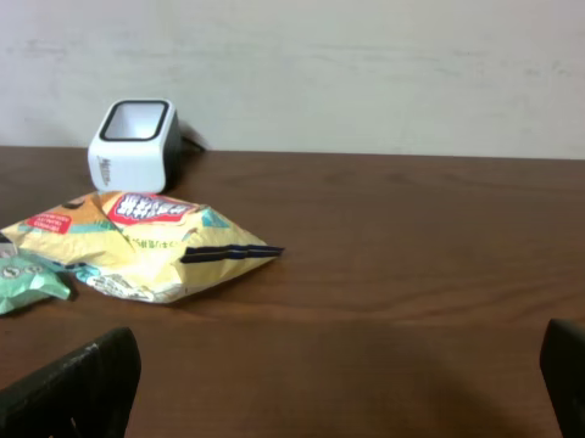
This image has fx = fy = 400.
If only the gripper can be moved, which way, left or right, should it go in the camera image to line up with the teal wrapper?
left
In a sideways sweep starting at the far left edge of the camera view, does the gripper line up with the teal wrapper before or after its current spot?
before
